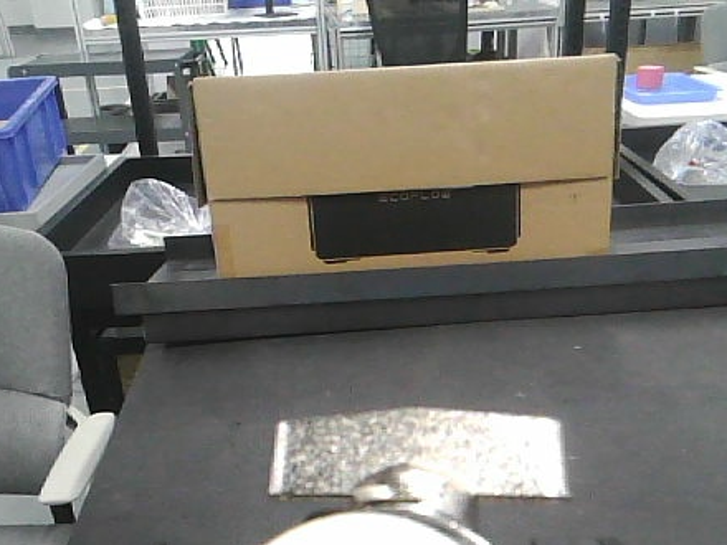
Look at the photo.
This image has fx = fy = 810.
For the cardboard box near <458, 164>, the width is 8.4 inches.
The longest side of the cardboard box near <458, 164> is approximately 17.8 inches.
